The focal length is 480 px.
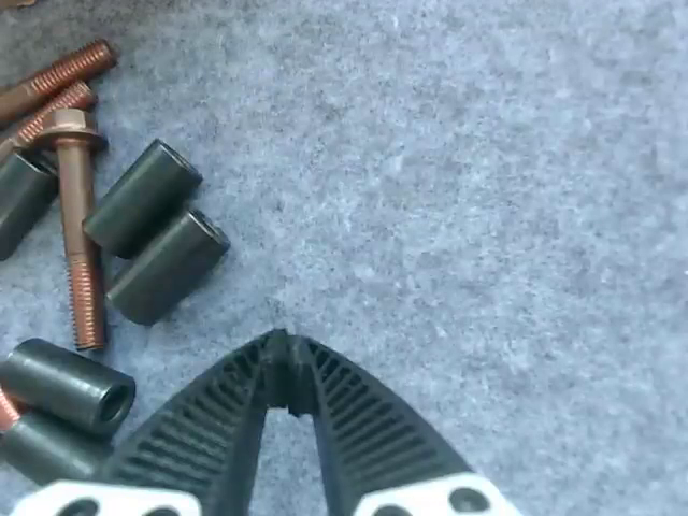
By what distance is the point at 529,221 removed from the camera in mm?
136

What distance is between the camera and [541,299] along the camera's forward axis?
13.3cm

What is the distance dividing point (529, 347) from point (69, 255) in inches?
5.51

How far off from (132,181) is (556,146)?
12.4 cm

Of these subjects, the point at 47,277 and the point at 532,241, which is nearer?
the point at 532,241

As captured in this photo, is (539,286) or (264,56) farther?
(264,56)

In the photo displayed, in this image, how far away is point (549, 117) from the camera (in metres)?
0.139

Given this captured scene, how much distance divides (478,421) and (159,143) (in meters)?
0.123

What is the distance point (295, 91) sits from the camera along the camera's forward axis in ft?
0.508

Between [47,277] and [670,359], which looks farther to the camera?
[47,277]

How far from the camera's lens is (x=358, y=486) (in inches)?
3.11

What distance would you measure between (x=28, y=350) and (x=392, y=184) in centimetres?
11.9

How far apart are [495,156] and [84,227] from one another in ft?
0.409

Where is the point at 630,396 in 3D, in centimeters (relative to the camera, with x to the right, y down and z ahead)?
(7.3, 3.6, 12.6)

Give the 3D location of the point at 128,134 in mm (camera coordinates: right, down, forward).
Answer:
(-75, -42, 165)

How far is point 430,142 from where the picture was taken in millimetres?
145

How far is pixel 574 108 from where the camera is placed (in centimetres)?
13.8

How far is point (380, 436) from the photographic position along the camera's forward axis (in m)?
0.090

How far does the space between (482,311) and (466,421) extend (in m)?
0.030

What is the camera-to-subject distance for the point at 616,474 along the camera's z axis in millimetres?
125

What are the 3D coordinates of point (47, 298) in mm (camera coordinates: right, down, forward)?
(-102, 14, 164)
